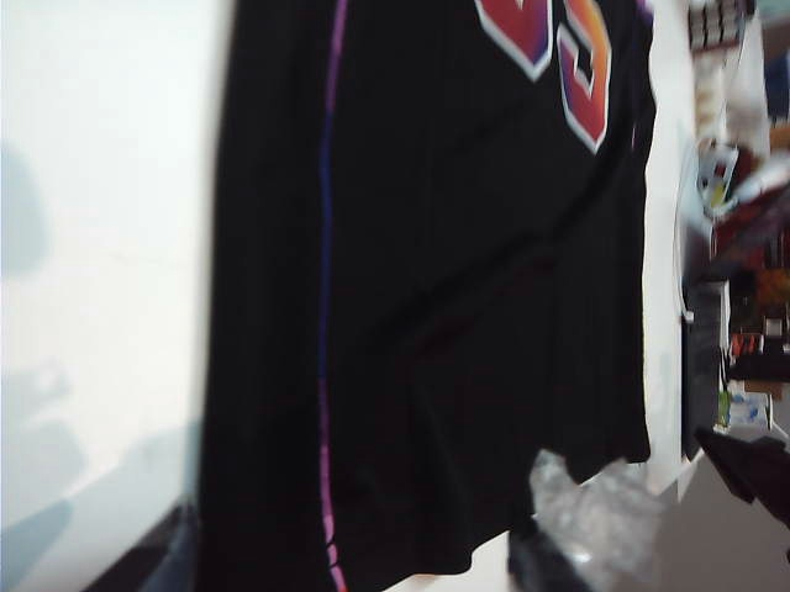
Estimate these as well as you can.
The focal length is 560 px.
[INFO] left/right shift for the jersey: right 1.7 centimetres
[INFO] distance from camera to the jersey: 22.0 centimetres
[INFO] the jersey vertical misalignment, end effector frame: up 0.2 centimetres
